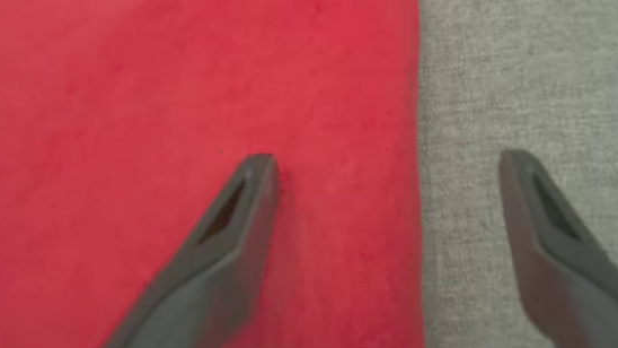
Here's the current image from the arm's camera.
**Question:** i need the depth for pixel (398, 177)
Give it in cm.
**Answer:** 11.0 cm, roughly.

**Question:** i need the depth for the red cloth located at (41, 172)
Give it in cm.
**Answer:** 11.6 cm, roughly.

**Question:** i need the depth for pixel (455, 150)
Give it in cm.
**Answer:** 13.1 cm, roughly.

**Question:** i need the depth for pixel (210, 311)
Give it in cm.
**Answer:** 7.9 cm, roughly.

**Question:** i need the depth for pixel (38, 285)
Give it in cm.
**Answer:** 11.0 cm, roughly.

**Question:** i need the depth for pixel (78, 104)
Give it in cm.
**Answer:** 11.9 cm, roughly.

